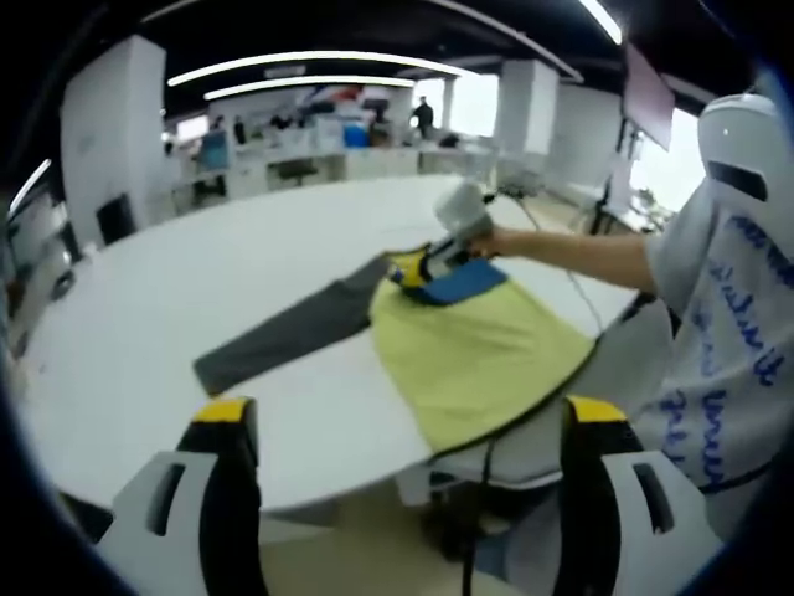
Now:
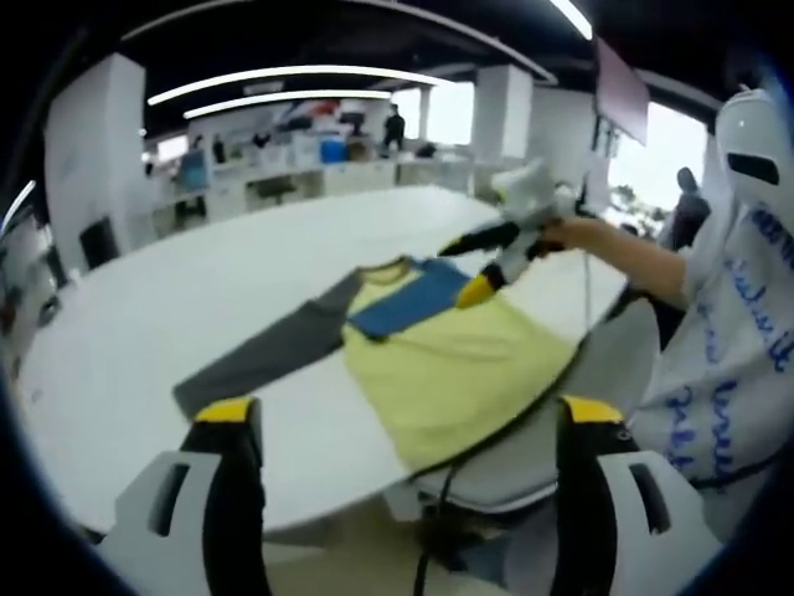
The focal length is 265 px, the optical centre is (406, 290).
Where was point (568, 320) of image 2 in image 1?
[585, 317]
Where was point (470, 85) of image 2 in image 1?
[495, 77]
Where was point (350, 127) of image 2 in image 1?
[373, 113]
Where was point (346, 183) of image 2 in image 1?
[368, 168]
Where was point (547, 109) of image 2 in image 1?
[574, 107]
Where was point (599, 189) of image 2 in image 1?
[621, 191]
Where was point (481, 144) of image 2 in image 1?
[505, 137]
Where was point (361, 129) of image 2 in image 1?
[384, 116]
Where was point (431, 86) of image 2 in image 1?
[455, 76]
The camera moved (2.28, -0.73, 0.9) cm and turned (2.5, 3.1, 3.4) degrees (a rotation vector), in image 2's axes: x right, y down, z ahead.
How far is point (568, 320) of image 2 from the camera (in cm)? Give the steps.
Same point in image 1: (585, 317)
Lens distortion: too large to triangulate
Estimated depth ≈ 49.9 cm
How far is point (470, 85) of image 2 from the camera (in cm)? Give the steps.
Same point in image 1: (495, 77)
Lens distortion: too large to triangulate
Estimated depth ≈ 389.9 cm
